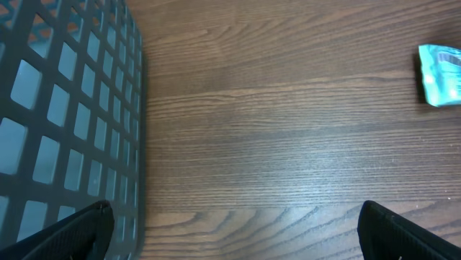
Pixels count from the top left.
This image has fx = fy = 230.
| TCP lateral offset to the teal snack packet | Right by 25 cm. |
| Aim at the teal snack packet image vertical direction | Up. |
